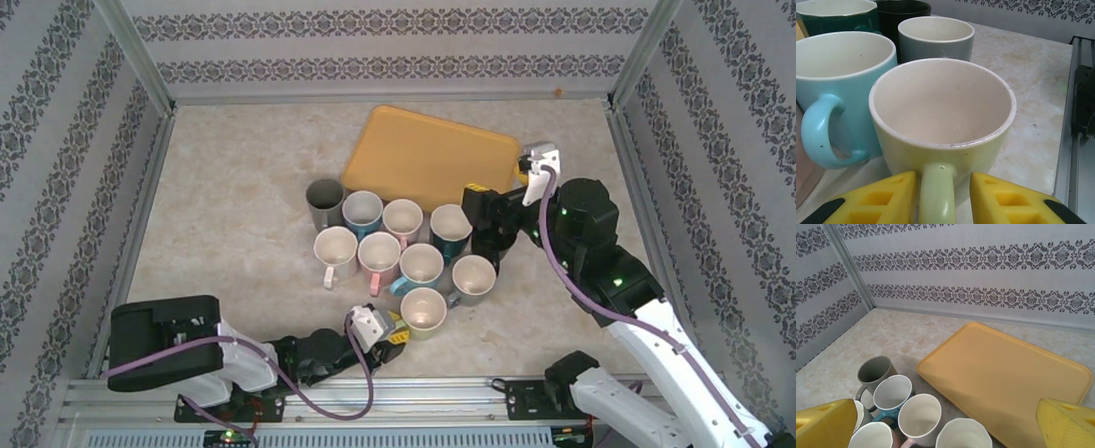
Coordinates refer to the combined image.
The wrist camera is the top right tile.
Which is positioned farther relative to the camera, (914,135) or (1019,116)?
(1019,116)

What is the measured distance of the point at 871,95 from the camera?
9.6 centimetres

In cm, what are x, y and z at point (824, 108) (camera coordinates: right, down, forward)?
(-6.8, -0.3, 10.5)

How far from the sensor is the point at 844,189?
0.161 meters

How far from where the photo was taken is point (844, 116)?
0.126m

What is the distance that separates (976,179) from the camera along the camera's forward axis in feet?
0.266

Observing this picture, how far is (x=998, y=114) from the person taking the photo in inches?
4.51

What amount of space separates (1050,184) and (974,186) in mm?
133

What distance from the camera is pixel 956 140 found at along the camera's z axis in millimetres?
156

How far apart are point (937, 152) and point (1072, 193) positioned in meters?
0.165

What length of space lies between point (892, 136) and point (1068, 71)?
1.272 ft

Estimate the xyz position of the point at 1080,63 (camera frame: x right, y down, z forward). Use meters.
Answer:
(0.289, -0.106, 0.381)

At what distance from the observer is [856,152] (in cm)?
15.8

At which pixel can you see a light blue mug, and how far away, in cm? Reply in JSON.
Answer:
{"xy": [838, 78], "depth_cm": 10.9}

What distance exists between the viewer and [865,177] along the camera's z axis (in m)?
0.171

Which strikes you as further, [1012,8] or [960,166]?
[1012,8]

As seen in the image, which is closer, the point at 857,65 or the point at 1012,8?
the point at 857,65

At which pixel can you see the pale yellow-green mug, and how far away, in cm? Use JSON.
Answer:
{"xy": [941, 107], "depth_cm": 15.3}

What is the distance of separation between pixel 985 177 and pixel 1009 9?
2.000ft
